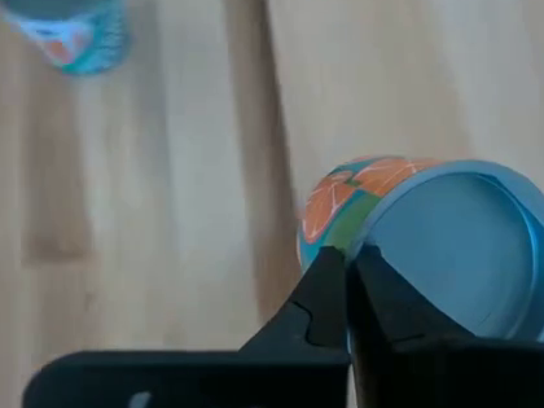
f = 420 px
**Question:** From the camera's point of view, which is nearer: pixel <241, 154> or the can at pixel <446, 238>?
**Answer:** The can at pixel <446, 238>.

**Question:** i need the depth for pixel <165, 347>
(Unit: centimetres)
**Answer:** 24 cm or so.

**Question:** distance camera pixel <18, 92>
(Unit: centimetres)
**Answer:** I'd estimate 26 cm.

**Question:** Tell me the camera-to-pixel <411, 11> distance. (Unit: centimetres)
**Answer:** 24 cm or so.

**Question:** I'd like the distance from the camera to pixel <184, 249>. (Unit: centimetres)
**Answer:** It's 25 cm away.

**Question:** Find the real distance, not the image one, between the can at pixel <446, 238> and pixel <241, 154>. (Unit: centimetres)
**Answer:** About 17 cm apart.

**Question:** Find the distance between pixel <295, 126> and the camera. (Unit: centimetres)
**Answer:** Approximately 23 cm.

